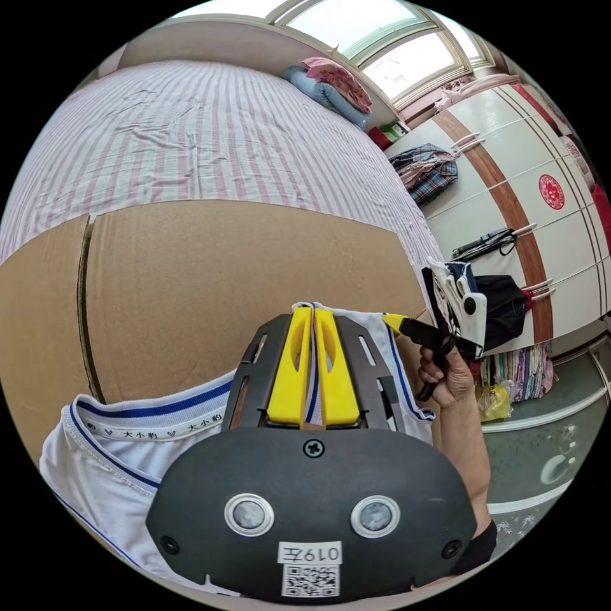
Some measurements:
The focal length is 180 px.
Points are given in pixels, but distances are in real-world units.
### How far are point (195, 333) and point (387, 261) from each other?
Estimated: 46.4cm.

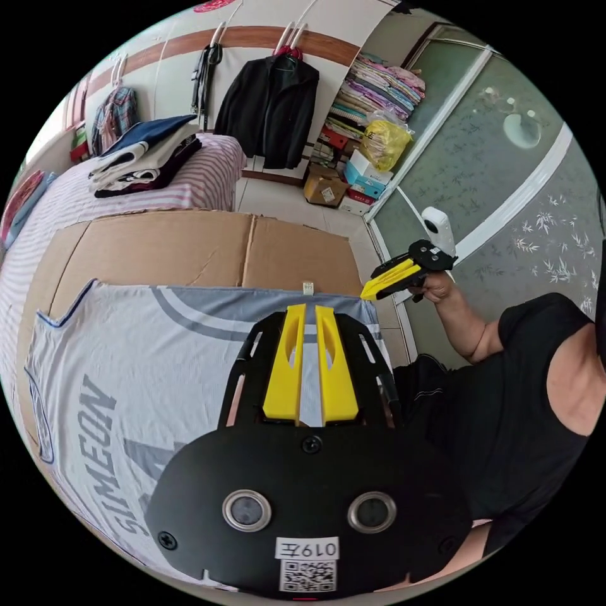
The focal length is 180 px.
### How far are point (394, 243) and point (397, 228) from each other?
Estimated: 16.7cm.

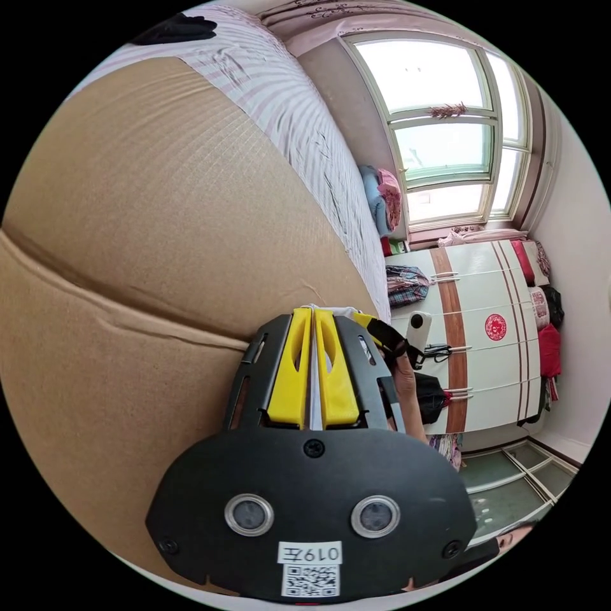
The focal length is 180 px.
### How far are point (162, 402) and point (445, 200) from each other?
Estimated: 408.9cm.

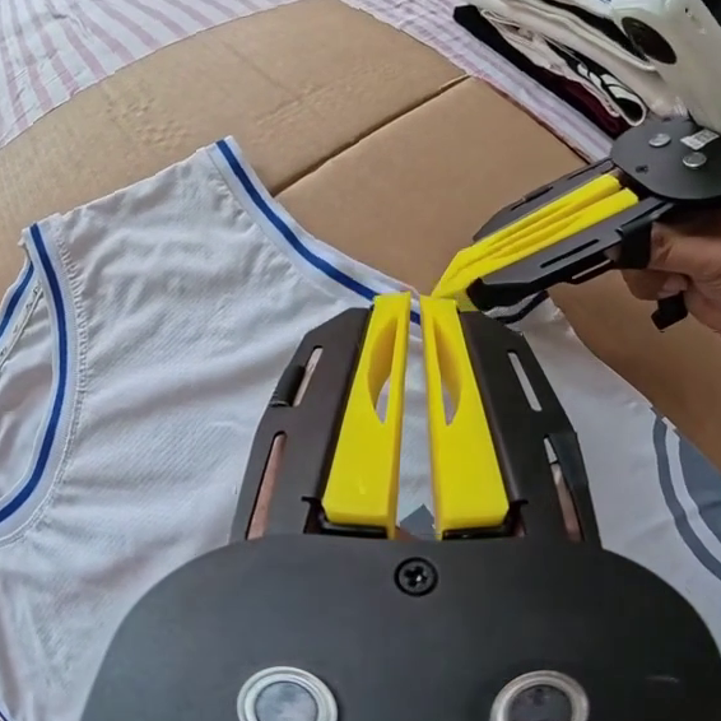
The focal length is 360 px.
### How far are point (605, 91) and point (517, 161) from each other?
Estimated: 24.7cm.

